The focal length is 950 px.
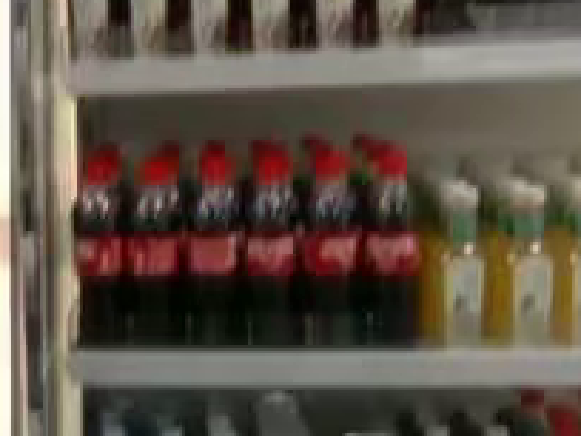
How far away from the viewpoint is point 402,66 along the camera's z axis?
737mm

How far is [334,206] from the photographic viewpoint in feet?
2.554

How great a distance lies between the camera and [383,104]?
95.7cm

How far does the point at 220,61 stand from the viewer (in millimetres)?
726

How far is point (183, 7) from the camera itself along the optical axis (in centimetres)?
75.6

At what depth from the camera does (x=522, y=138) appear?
38.69 inches
